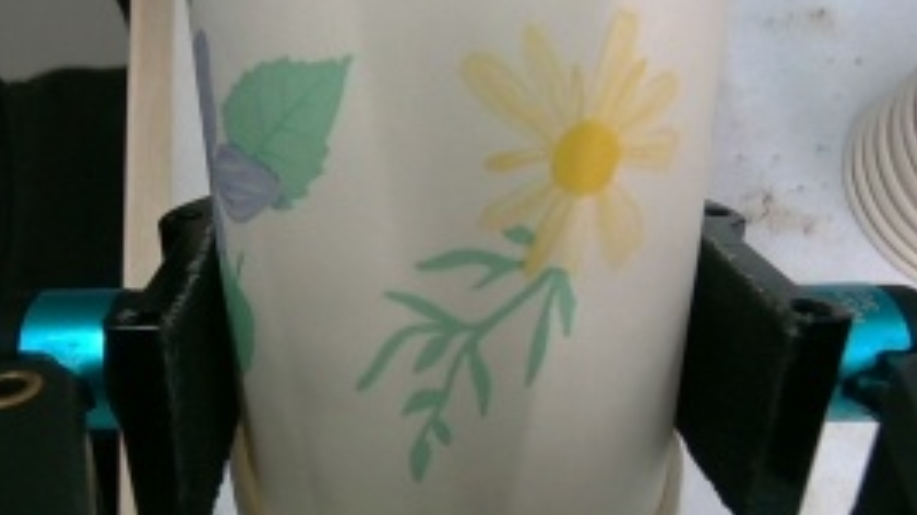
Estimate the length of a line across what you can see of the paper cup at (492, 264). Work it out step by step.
True size ≈ 5.3 cm
Edges: (221, 264), (695, 264)
Size in the image = 695 - 221 = 474 px
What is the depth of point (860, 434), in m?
0.20
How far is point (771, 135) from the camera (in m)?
0.23
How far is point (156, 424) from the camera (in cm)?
8.1
